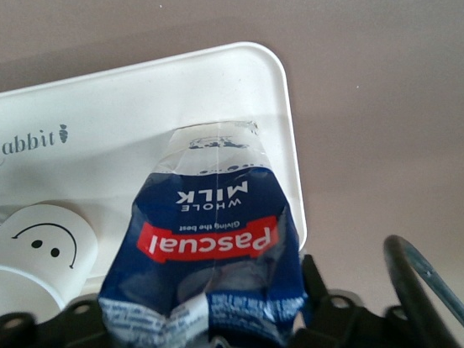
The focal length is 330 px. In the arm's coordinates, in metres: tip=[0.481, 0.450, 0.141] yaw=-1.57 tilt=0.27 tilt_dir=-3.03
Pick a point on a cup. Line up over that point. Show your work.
Cup: pixel (31, 267)
Going straight down, the gripper lands at: (223, 156)
Offset right in the picture: about -0.141 m
Offset up in the picture: about -0.050 m
Picture right, in the arm's axes = (cos(yaw), sin(yaw)) = (cos(-1.57), sin(-1.57)) = (0.001, -1.000)
Picture up, in the arm's axes = (-sin(yaw), cos(yaw)) = (1.000, 0.001)
Move = offset right * picture right + offset up * picture up = -0.141 * (0.001, -1.000) + (-0.050) * (1.000, 0.001) = (-0.050, 0.141) m
Goal = tip + move = (0.481, 0.450) + (-0.050, 0.141) = (0.431, 0.591) m
Length of the move = sqrt((-0.050)^2 + 0.141^2) = 0.150 m
Lined up before the move (within 0.02 m)? 0.150 >= 0.02, so no
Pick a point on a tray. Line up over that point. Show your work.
Tray: pixel (76, 144)
Going straight down, the gripper lands at: (223, 156)
Offset right in the picture: about -0.126 m
Offset up in the picture: about 0.017 m
Picture right, in the arm's axes = (cos(yaw), sin(yaw)) = (cos(-1.57), sin(-1.57)) = (0.001, -1.000)
Picture up, in the arm's axes = (-sin(yaw), cos(yaw)) = (1.000, 0.001)
Move = offset right * picture right + offset up * picture up = -0.126 * (0.001, -1.000) + 0.017 * (1.000, 0.001) = (0.017, 0.126) m
Goal = tip + move = (0.481, 0.450) + (0.017, 0.126) = (0.498, 0.576) m
Length of the move = sqrt(0.017^2 + 0.126^2) = 0.127 m
Lined up before the move (within 0.02 m)? 0.127 >= 0.02, so no
